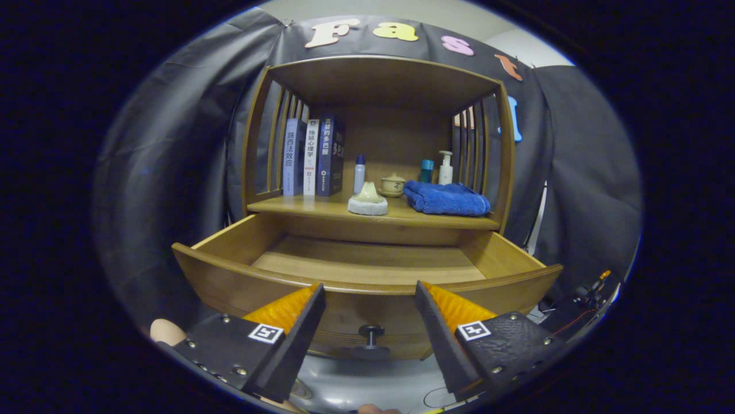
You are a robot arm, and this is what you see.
> Give me the difference in range between point column 394, row 187 and the countertop near column 321, row 208, the first being farther.
[1] 9.8 cm [2] 18.5 cm
2
> How far from the camera would you say the wooden drawer near column 367, row 270 is?
[1] 9.9 cm [2] 18.7 cm [3] 5.3 cm [4] 35.2 cm
4
> I'd like the distance from the camera to the cabinet near column 379, row 144.
[1] 62.5 cm [2] 112.9 cm
1
> I need to know: is point column 513, row 161 over 60 cm from the camera?
[1] No [2] Yes
1
> Compared with the folded blue towel near column 447, row 198, is point column 233, row 158 farther from the camera?
[1] No [2] Yes
2
> Which has the larger distance to the camera, point column 444, row 260 or point column 213, row 211?
[1] point column 213, row 211 [2] point column 444, row 260
1
> Camera distance of point column 389, row 123?
[1] 39.5 cm [2] 60.3 cm
2
